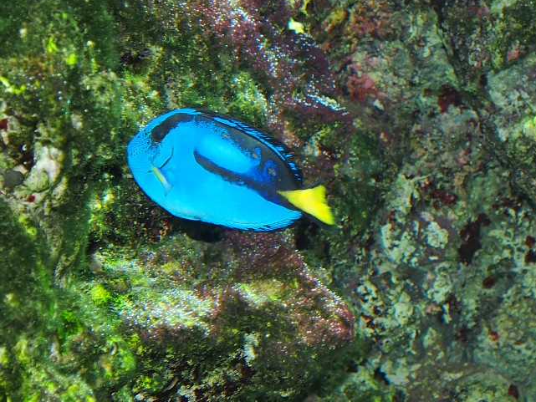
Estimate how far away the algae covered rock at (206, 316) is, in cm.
140.9
